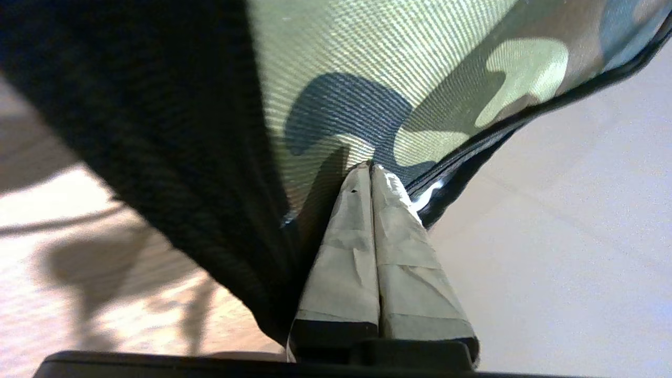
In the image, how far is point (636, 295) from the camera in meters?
0.578

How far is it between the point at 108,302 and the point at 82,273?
0.042m

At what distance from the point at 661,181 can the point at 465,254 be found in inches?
15.17

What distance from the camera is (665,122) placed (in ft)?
1.724

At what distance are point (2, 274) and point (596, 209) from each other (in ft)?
2.576

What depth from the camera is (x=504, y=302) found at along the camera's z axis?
0.744 meters

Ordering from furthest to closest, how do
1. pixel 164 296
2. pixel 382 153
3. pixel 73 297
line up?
pixel 164 296
pixel 73 297
pixel 382 153

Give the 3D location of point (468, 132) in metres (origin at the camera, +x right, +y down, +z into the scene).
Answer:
(0.076, -0.036, 0.196)

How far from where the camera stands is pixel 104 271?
25.6 cm

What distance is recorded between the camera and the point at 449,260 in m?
0.842

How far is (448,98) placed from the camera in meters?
0.159

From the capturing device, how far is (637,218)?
0.567 m

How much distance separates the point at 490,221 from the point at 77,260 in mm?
741

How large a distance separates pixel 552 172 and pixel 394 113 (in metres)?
0.651

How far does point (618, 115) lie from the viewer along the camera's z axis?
0.567 metres

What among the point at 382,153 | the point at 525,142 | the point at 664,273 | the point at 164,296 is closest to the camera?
the point at 382,153

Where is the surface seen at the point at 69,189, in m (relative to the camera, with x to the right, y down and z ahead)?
(-0.165, -0.003, 0.208)

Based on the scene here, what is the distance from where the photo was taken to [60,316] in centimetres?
25.0

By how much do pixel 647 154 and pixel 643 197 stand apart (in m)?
0.072

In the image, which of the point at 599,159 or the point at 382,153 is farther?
the point at 599,159

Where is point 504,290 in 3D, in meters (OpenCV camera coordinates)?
(0.371, 0.214, 0.749)

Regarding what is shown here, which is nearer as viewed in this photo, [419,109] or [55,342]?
[419,109]
